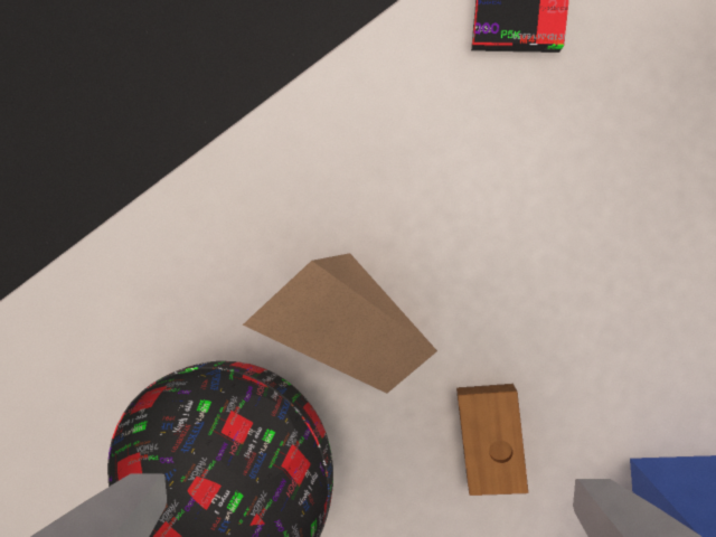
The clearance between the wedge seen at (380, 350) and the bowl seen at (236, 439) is 0.03 m.
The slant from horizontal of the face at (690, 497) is 90 degrees.
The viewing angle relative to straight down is 9 degrees.
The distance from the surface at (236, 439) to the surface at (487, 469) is 0.18 m.
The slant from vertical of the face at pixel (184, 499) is 37 degrees.
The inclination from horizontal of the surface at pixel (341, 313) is 50 degrees.
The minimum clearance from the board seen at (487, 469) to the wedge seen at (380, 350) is 0.03 m.
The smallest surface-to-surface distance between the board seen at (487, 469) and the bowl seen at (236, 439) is 0.09 m.
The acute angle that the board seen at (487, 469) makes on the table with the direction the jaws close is 83 degrees.
